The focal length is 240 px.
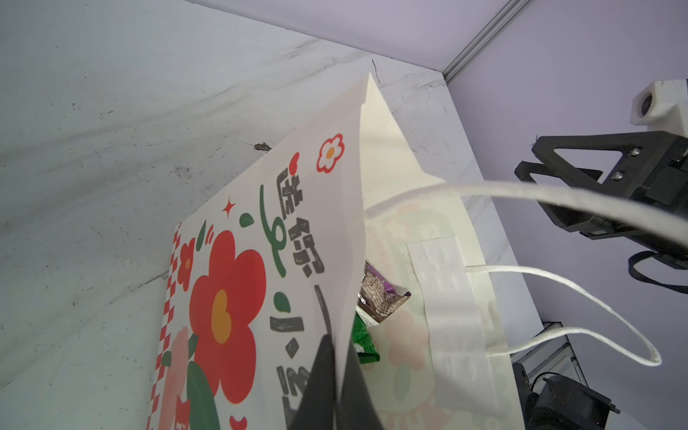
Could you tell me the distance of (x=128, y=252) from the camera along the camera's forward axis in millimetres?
279

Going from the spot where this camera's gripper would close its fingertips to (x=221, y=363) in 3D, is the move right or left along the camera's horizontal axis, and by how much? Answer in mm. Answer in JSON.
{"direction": "left", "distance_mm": 63}

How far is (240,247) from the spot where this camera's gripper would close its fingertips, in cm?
8.1

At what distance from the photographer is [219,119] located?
0.380 m

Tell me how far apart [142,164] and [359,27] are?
1.743 ft

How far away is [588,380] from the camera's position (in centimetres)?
56.5

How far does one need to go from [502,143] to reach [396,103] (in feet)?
1.096

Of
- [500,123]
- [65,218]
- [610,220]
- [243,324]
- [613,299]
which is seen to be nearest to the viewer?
[243,324]

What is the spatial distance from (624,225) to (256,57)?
0.549m

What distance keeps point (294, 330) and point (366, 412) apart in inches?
1.68

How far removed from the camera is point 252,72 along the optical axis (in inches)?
17.17

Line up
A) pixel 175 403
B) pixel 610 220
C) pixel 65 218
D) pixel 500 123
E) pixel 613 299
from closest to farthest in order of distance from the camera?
pixel 175 403, pixel 610 220, pixel 65 218, pixel 613 299, pixel 500 123

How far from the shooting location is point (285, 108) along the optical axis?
0.443m

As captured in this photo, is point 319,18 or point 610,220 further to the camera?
point 319,18

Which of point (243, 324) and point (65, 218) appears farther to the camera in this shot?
point (65, 218)

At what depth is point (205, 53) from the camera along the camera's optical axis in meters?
0.406

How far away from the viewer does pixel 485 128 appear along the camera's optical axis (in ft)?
2.317

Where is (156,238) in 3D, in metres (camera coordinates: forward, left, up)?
(0.296, 0.221, -0.031)

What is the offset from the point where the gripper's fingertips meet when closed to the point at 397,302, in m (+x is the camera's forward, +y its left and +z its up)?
(0.120, -0.053, -0.024)

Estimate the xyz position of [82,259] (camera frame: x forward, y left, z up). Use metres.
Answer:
(0.260, 0.275, -0.049)

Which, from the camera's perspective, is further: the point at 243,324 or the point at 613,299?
the point at 613,299

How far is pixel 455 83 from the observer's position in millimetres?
764

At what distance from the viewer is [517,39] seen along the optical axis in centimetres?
61.9

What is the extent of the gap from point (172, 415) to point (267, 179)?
17.7 cm

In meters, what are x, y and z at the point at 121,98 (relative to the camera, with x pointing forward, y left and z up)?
(0.328, 0.294, 0.143)

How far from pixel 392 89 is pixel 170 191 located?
52.8 centimetres

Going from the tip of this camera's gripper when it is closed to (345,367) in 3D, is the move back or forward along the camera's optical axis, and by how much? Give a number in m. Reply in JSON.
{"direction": "back", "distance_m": 0.020}
